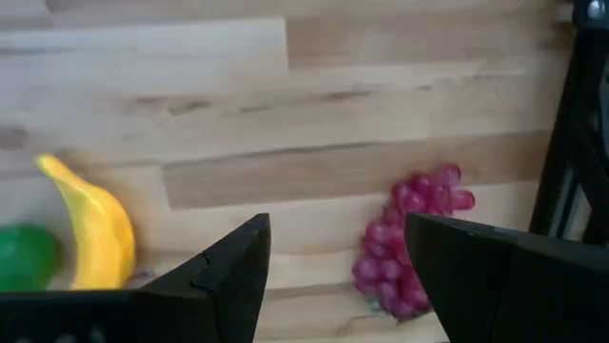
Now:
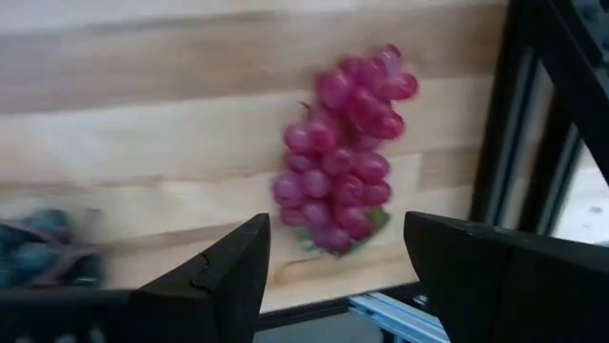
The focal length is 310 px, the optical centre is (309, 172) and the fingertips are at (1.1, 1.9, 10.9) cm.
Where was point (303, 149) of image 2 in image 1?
[380, 242]
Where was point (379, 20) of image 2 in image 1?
[444, 146]
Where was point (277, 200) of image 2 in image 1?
[353, 272]
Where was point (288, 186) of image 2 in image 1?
[366, 265]
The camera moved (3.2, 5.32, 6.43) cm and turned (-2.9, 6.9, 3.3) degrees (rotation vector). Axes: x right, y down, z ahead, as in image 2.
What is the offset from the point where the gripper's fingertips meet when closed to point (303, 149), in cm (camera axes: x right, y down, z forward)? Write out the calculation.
Same point in image 1: (380, 242)
Lens distortion: small
Without the rotation = (380, 242) rotated by (2.9, -6.9, -3.3) degrees = (344, 221)
Parallax in y = 221 - 149 = 72 px
Pixels from centre = 221 - 172 = 49 px
Depth = (focal length × move down - pixels from centre × move ahead) / parallax = (310 × 5.32 - 49 × 6.43) / 72 = (1649.2 - 315.07) / 72 = 1334.13 / 72 = 18.5 cm
Right of the camera = (x - centre x) × depth / focal length = (303 - 309) × 18.5 / 310 = -0.4 cm
Down from the camera = (y - centre y) × depth / focal length = (149 - 172) × 18.5 / 310 = -1.4 cm
Offset = (right, down, depth) - fingertips = (-0.4, -1.4, 18.5) - (1.1, 1.9, 10.9) = (-1.5, -3.3, 7.6) cm
Between the fingers? no
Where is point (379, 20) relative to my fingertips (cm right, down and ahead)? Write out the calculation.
Same point in image 1: (444, 146)
Lens distortion: small
Without the rotation = (444, 146) rotated by (2.9, -6.9, -3.3) degrees = (400, 125)
Parallax in y = 125 - 20 = 105 px
Pixels from centre = 125 - 172 = -47 px
Depth = (focal length × move down - pixels from centre × move ahead) / parallax = (310 × 5.32 - (-47) × 6.43) / 105 = (1649.2 - (-302.21)) / 105 = 1951.41 / 105 = 18.6 cm
Right of the camera = (x - centre x) × depth / focal length = (379 - 309) × 18.6 / 310 = 4.2 cm
Down from the camera = (y - centre y) × depth / focal length = (20 - 172) × 18.6 / 310 = -9.1 cm
Offset = (right, down, depth) - fingertips = (4.2, -9.1, 18.6) - (1.1, 1.9, 10.9) = (3.1, -11.0, 7.7) cm
Between the fingers? no
